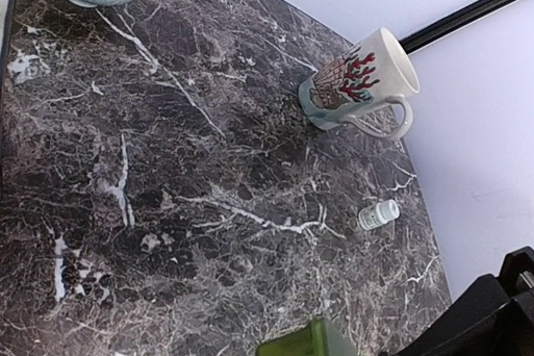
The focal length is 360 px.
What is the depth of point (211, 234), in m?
0.281
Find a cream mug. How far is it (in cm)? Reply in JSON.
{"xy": [372, 78], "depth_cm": 39.3}
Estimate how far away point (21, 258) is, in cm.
16.0
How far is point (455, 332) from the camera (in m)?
0.125
